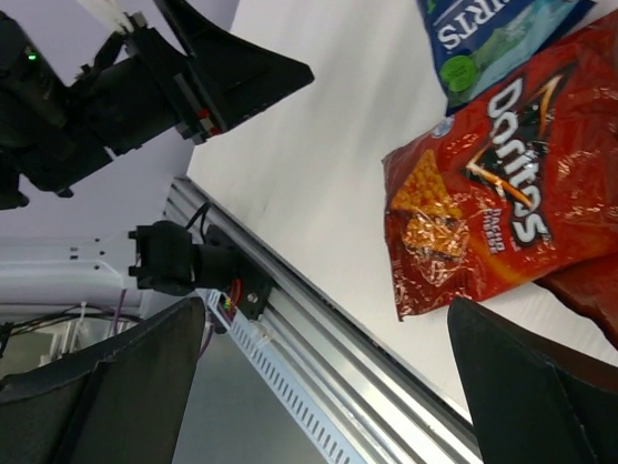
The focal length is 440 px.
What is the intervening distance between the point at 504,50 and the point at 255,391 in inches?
18.82

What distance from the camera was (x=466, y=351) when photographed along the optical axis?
0.421 ft

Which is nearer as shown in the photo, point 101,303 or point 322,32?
point 322,32

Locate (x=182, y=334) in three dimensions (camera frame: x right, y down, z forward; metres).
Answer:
(-0.037, 0.030, 0.128)

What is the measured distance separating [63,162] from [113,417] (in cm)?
26.4

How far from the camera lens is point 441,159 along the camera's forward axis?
354 millimetres

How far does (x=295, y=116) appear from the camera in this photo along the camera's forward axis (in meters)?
0.590

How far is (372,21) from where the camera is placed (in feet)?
1.637

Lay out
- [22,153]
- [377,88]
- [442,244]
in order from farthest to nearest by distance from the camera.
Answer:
[377,88] > [442,244] > [22,153]

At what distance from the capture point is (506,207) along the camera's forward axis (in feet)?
0.995

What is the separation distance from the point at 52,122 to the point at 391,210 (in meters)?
0.264

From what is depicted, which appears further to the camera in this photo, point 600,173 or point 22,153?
point 22,153

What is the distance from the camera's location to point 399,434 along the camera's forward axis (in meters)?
0.391

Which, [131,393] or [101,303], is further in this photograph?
[101,303]

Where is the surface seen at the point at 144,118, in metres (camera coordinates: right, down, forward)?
(-0.116, -0.080, 0.315)

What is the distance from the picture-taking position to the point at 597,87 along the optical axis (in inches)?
10.18

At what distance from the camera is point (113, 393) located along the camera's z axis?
8.8 centimetres

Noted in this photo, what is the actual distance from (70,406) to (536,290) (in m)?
0.321

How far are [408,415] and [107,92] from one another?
357mm

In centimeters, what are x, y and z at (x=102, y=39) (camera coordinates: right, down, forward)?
(-32.7, -30.5, 71.1)

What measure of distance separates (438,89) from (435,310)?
0.209 m

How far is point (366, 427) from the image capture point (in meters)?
0.421

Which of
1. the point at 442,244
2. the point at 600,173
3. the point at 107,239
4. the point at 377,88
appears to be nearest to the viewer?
the point at 600,173
